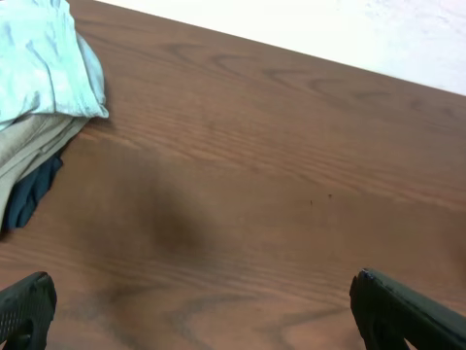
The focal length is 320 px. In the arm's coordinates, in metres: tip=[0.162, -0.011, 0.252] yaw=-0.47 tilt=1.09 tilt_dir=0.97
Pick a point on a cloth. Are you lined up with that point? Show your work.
Cloth: pixel (32, 188)
Going straight down, the gripper lands: below the picture
Error right in the picture ≈ -0.142 m
Error up in the picture ≈ 0.167 m
Picture right, in the arm's axes = (cos(yaw), sin(yaw)) = (cos(-0.47), sin(-0.47)) = (0.892, -0.453)
Picture up, in the arm's axes = (-sin(yaw), cos(yaw)) = (0.453, 0.892)
Move = error right * picture right + error up * picture up = -0.142 * (0.892, -0.453) + 0.167 * (0.453, 0.892) = (-0.051, 0.213) m
New position = tip + move = (0.162, -0.011) + (-0.051, 0.213) = (0.111, 0.202) m
Distance to move = sqrt((-0.051)^2 + 0.213^2) = 0.219 m
Lined up (within 0.02 m)? 0.219 >= 0.02, so no
